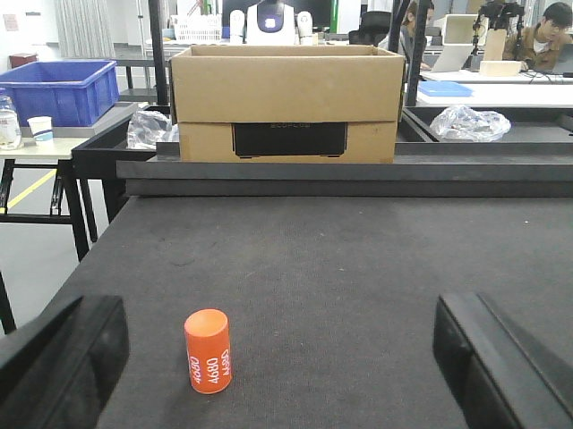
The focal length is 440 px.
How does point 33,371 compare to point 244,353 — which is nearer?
point 33,371

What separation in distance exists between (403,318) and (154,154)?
3.080 feet

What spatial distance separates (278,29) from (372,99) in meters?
1.761

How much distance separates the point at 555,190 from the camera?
0.965 meters

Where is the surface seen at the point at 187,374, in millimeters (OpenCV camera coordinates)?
(-103, 204, 508)

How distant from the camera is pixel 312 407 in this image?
46.7cm

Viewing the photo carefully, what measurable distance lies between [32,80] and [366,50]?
1.392m

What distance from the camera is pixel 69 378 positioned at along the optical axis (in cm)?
8.0

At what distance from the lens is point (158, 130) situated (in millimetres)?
1462

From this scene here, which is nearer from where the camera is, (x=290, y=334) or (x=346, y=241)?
(x=290, y=334)

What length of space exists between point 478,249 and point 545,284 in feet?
0.383

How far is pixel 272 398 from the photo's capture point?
0.477m

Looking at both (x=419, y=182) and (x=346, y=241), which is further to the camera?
(x=419, y=182)

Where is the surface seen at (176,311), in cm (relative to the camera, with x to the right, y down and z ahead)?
(-13.9, 16.0, 61.2)

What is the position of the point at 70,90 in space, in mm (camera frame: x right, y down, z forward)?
(-693, -354, 1486)

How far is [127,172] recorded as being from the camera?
941mm

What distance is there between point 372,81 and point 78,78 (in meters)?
1.398

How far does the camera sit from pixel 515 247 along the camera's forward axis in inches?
30.63

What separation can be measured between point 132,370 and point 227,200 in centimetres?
47.8

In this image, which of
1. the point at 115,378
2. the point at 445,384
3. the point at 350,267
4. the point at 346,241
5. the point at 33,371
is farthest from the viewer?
the point at 346,241

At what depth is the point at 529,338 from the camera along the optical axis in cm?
9.1

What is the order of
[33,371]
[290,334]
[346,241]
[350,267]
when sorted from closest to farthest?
[33,371] < [290,334] < [350,267] < [346,241]

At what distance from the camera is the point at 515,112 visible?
1914 mm
